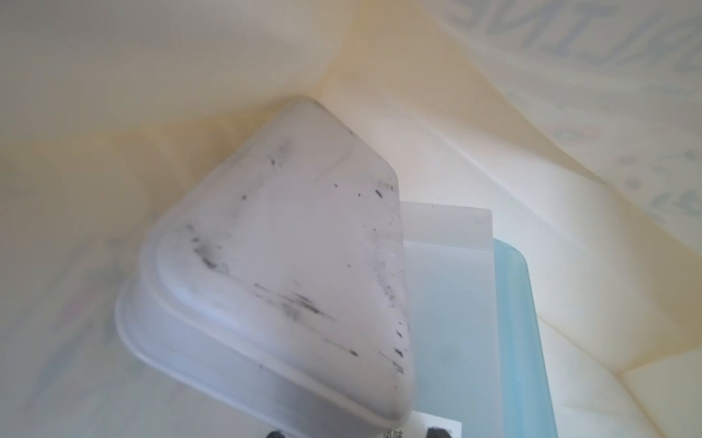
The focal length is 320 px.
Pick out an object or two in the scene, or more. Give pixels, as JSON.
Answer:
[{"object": "frosted pencil case", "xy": [281, 280]}]

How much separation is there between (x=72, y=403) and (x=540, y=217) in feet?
0.861

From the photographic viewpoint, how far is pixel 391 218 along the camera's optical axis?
16.6cm

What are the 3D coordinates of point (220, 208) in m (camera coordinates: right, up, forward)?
(-0.043, 0.003, 0.107)

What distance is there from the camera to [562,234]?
21.4 centimetres

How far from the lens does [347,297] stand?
10.9 cm

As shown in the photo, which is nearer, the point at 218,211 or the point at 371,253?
the point at 218,211

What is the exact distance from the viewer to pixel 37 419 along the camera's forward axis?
0.115 metres

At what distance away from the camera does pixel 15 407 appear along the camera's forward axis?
0.114 metres

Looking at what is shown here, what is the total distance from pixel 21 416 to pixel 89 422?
21 millimetres

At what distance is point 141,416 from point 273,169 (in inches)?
4.35

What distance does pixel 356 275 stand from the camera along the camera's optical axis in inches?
4.70

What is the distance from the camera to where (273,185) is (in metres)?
0.134

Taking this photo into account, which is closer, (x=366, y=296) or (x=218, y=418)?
(x=366, y=296)

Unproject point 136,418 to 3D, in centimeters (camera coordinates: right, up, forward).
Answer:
(-8.8, -7.7, 12.6)

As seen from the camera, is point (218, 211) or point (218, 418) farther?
point (218, 418)

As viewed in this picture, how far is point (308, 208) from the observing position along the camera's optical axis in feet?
0.440

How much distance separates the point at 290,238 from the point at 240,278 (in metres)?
0.028
